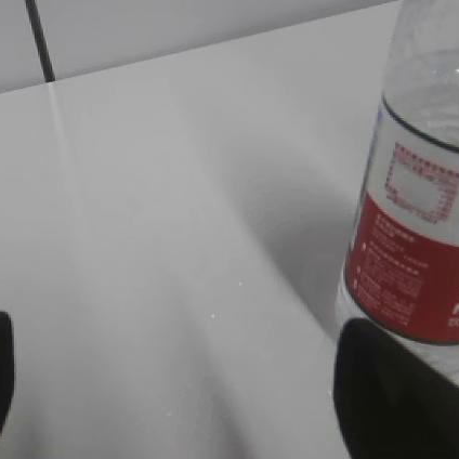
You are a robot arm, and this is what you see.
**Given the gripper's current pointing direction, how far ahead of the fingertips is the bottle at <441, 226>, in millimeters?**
around 50 mm

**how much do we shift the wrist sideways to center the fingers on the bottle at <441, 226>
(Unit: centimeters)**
right: 8.1 cm

